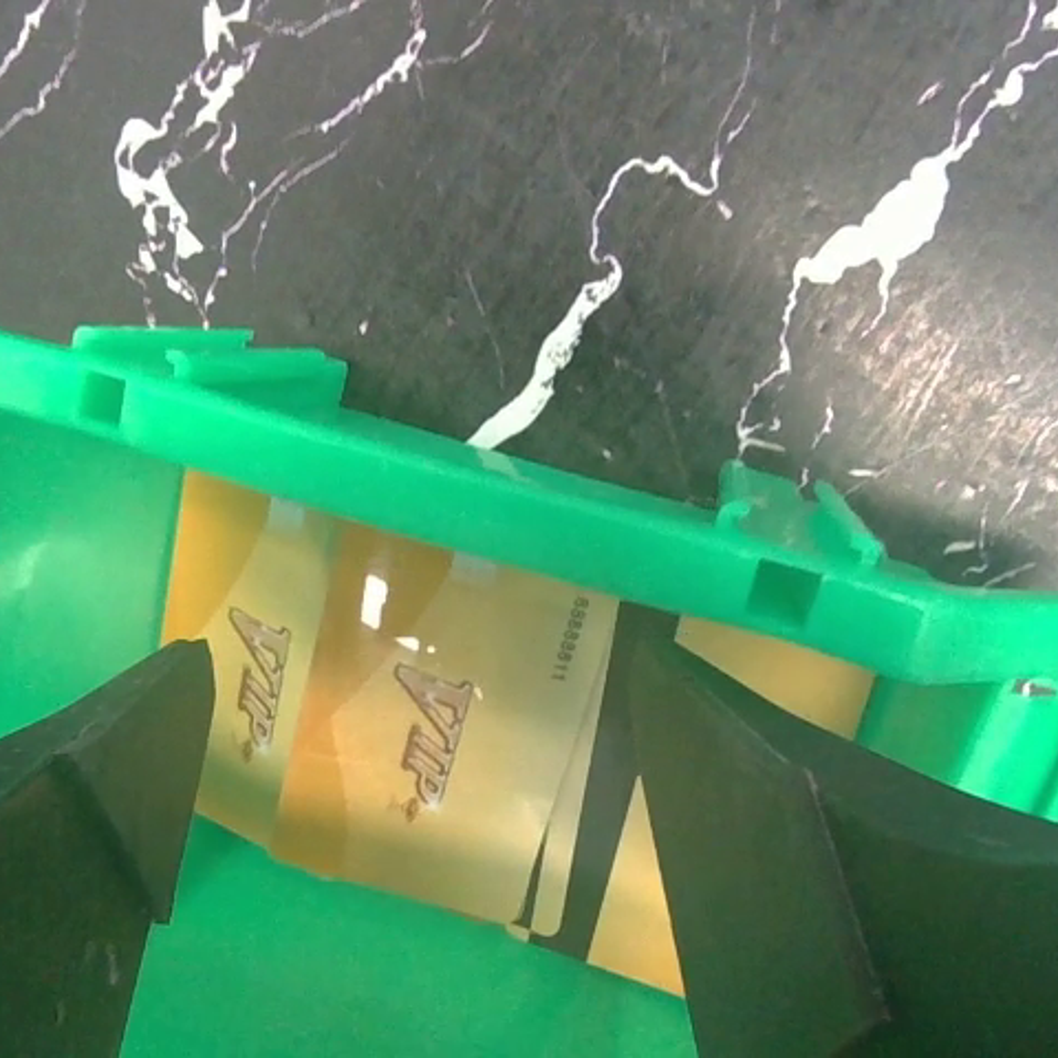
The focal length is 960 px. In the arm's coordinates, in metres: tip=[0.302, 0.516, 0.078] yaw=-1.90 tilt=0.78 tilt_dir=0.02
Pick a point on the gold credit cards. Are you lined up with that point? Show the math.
Gold credit cards: pixel (422, 739)
Spot straight below the gripper: (456, 598)
Gap right in the picture ≈ -0.007 m
Gap up in the picture ≈ -0.029 m
Picture right, in the arm's axes = (cos(yaw), sin(yaw)) = (cos(-1.90), sin(-1.90)) = (-0.323, -0.946)
Picture up, in the arm's axes = (-sin(yaw), cos(yaw)) = (0.946, -0.323)
Move = gap right × picture right + gap up × picture up = -0.007 × (-0.323, -0.946) + (-0.029) × (0.946, -0.323) = (-0.025, 0.016) m
Goal = tip + move = (0.302, 0.516) + (-0.025, 0.016) = (0.277, 0.532) m
Length of the move = √((-0.025)² + 0.016²) = 0.030 m
Lined up (within 0.02 m)? 0.030 ≥ 0.02, so no
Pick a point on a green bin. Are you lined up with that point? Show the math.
Green bin: pixel (466, 497)
Spot straight below the gripper: (456, 598)
Gap right in the picture ≈ 0.021 m
Gap up in the picture ≈ 0.027 m
Picture right, in the arm's axes = (cos(yaw), sin(yaw)) = (cos(-1.90), sin(-1.90)) = (-0.323, -0.946)
Picture up, in the arm's axes = (-sin(yaw), cos(yaw)) = (0.946, -0.323)
Move = gap right × picture right + gap up × picture up = 0.021 × (-0.323, -0.946) + 0.027 × (0.946, -0.323) = (0.019, -0.029) m
Goal = tip + move = (0.302, 0.516) + (0.019, -0.029) = (0.321, 0.487) m
Length of the move = √(0.019² + (-0.029)²) = 0.035 m
Lined up (within 0.02 m)? 0.035 ≥ 0.02, so no
